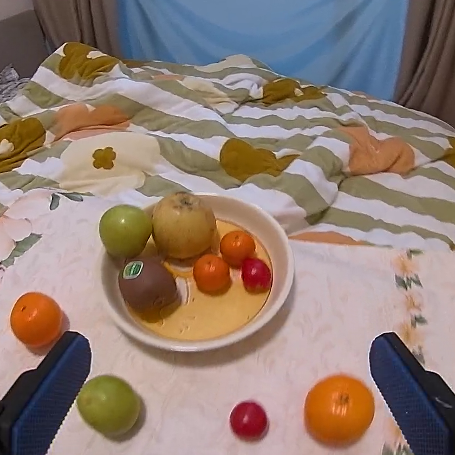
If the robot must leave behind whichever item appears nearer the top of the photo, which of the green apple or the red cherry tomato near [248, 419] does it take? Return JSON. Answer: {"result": "the red cherry tomato"}
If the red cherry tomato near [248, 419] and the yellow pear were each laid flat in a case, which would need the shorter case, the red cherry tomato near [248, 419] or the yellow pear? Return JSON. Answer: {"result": "the red cherry tomato"}
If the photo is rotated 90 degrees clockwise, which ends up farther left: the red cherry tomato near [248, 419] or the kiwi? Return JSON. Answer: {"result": "the red cherry tomato"}
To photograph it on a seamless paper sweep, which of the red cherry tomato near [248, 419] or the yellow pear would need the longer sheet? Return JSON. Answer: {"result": "the yellow pear"}
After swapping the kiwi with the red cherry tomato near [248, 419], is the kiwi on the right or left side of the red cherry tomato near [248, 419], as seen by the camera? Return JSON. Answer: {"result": "right"}
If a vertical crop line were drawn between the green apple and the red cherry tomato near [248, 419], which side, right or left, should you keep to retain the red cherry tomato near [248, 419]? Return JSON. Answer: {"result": "right"}
